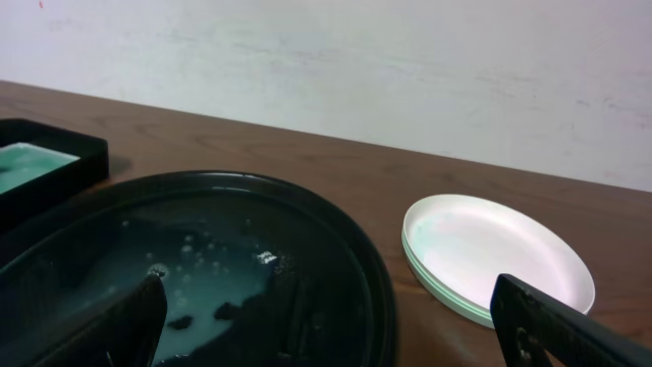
lens-to-spot at (156, 132) distance:
22.5 in
the plates at (498, 253) observed depth:
14.6 in
more distant: the spot at (292, 327) or the spot at (71, 57):
the spot at (71, 57)
true distance the spot at (484, 177) to the plates at (498, 253):
7.6 in
estimated depth of the spot at (524, 113):
20.9 in
direct distance the spot at (71, 57)–the spot at (156, 132):
10.6 in
farther from lens, the spot at (315, 171) or the spot at (59, 219):
the spot at (315, 171)
